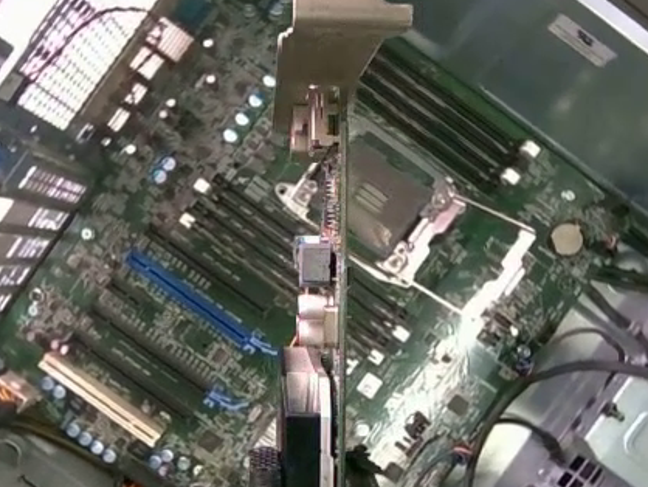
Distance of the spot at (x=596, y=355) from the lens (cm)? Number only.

40

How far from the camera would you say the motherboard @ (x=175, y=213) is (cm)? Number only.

38

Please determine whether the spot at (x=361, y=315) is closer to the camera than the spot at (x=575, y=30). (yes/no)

No

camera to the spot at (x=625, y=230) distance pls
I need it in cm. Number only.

40

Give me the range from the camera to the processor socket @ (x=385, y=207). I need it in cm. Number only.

38

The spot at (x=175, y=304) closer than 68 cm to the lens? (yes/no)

Yes

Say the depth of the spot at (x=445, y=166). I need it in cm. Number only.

39

